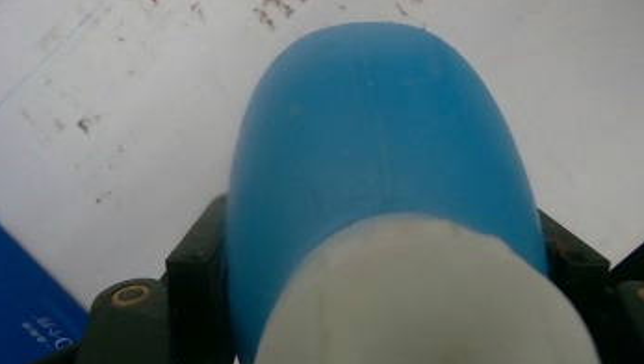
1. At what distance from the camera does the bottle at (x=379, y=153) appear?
That's 2.8 inches.
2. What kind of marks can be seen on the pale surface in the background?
Small brownish specks and smudges
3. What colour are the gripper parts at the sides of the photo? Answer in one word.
Black
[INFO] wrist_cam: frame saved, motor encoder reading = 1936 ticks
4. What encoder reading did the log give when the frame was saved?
The log gave a motor encoder reading of 1936 ticks.
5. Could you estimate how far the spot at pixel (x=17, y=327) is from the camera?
It's about 7.5 inches away.
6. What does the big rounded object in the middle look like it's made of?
It looks like it is made of smooth plastic.
